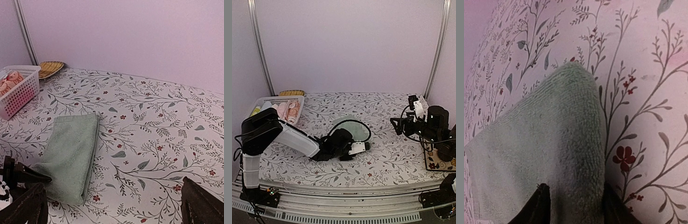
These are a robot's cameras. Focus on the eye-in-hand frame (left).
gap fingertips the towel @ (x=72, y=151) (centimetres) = 29.4
